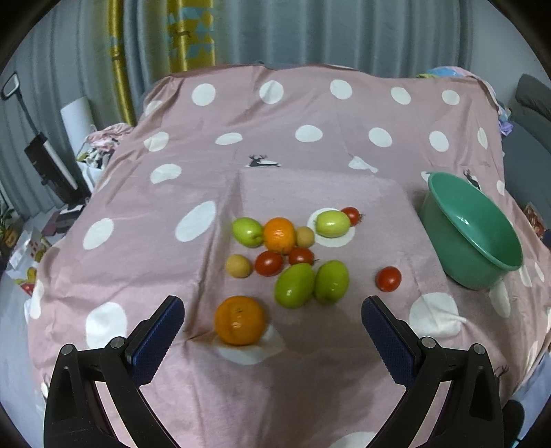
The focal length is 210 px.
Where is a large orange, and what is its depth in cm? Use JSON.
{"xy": [240, 321], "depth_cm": 16.2}
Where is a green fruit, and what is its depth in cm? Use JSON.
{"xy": [293, 289], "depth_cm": 19.3}
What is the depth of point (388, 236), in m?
0.256
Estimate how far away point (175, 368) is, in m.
0.143
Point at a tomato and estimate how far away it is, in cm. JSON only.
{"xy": [389, 277], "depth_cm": 20.5}
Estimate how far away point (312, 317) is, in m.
0.202
